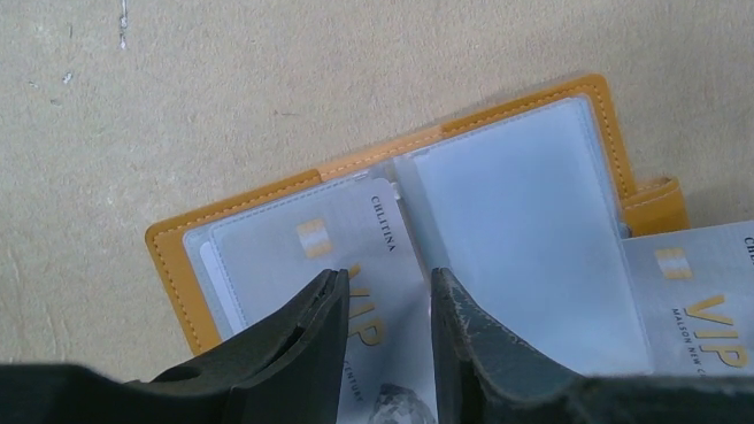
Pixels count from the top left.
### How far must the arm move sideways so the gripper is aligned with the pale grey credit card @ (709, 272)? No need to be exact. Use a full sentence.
In the left-right direction, the pale grey credit card @ (709, 272) is displaced from the claw by 9 centimetres to the right.

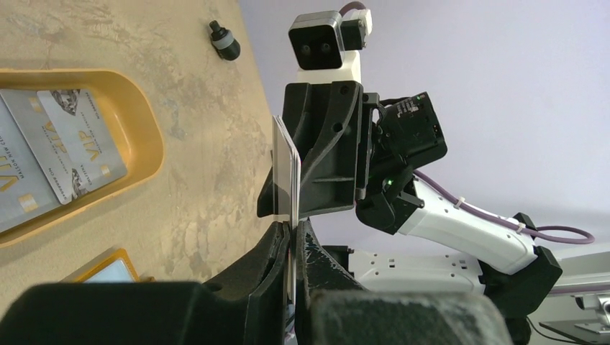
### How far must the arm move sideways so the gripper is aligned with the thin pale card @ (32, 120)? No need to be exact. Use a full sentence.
In the left-right direction, the thin pale card @ (32, 120) is displaced from the claw by 19 centimetres to the left.

